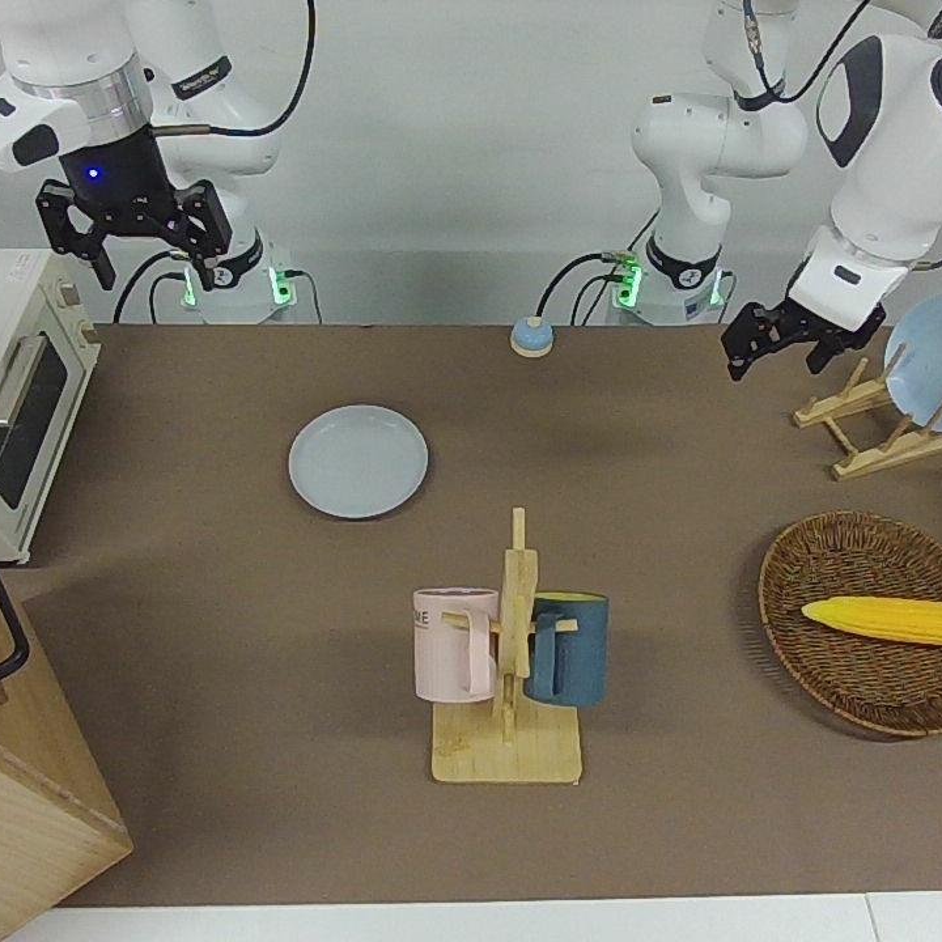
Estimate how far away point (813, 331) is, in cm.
79.2
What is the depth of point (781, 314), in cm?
77.5
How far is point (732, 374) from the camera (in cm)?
84.7
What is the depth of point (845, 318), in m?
0.67
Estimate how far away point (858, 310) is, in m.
0.66
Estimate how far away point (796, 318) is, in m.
0.77
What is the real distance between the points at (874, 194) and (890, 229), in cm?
3.3
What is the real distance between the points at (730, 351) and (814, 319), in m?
0.09
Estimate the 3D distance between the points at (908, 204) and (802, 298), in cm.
10.2
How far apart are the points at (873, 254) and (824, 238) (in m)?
0.04
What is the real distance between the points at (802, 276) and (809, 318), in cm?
8.7
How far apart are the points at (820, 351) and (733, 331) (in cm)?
12.1
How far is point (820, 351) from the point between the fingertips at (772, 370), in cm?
5.2
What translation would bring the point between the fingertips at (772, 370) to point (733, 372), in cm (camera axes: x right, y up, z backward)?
-5.1, -0.5, 2.6
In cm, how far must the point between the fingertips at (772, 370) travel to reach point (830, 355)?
5.8
